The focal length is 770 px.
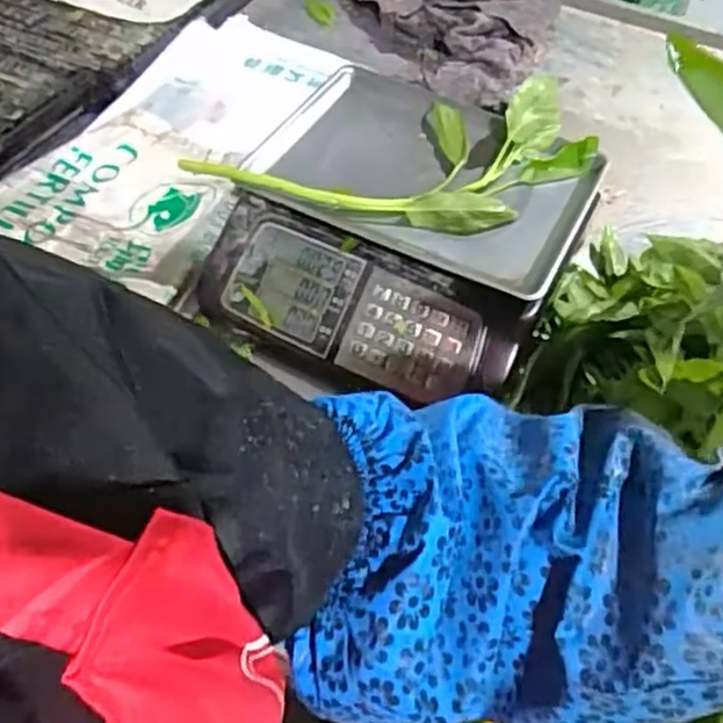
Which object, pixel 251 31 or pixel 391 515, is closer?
pixel 391 515

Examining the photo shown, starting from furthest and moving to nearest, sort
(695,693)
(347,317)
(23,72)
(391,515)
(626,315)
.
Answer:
(23,72) → (347,317) → (626,315) → (391,515) → (695,693)

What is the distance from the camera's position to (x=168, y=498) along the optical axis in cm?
22.1

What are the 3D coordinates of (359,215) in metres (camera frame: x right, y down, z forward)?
(-0.001, -0.151, 0.765)

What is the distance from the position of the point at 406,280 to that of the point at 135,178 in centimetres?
40.9

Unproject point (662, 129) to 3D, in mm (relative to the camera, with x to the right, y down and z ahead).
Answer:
(447, -345, 1069)

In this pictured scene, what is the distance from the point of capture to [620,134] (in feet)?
3.594

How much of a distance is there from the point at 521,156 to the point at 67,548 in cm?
72.1

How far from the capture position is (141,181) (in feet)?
3.108

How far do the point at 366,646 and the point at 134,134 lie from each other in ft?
2.744

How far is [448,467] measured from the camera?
1.097ft

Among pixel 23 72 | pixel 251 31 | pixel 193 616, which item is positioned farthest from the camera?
pixel 251 31

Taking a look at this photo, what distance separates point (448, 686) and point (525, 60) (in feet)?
3.210

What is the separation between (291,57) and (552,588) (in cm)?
99.8

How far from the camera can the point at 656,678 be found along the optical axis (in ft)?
0.926

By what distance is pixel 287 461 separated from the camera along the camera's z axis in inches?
11.51

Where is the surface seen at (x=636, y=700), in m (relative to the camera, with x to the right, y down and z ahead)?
(0.100, 0.119, 0.290)

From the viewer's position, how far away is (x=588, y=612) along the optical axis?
0.307 m

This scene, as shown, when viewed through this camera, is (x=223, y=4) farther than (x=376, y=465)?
Yes

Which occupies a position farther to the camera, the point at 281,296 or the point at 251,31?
the point at 251,31

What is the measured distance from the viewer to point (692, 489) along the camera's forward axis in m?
0.294

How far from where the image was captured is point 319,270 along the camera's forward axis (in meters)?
0.776

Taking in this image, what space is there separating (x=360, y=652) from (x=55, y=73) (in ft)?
3.096
